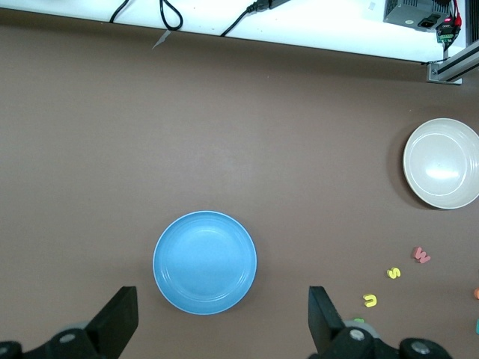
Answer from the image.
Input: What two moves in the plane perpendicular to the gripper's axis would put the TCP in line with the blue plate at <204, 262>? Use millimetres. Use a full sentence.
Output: In the tool frame, pointing the fingers straight at the blue plate at <204, 262> calls for a shift of 64 mm to the left and 130 mm down.
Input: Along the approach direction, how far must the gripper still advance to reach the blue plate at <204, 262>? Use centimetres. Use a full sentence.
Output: Along the gripper's pointing direction, the blue plate at <204, 262> lies ahead of the fingertips by 39.7 cm.
